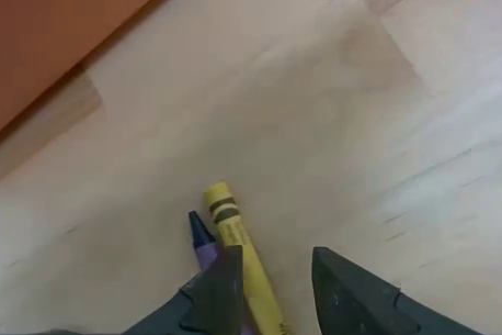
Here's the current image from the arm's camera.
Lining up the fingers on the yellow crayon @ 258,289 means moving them 0.6cm left and 1.1cm down.
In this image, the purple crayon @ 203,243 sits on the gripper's left.
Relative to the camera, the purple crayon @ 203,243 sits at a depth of 11.8cm.
